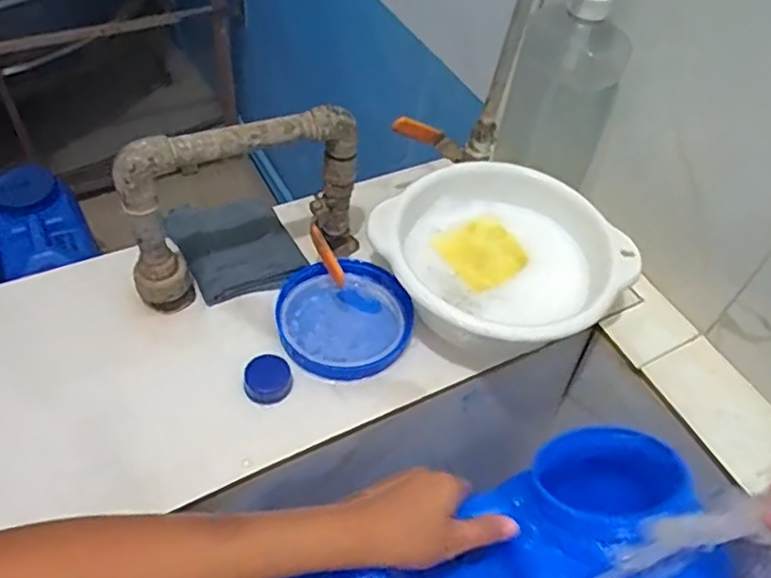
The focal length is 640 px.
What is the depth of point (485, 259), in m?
0.59
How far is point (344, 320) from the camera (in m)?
0.56
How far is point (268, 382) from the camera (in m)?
0.52
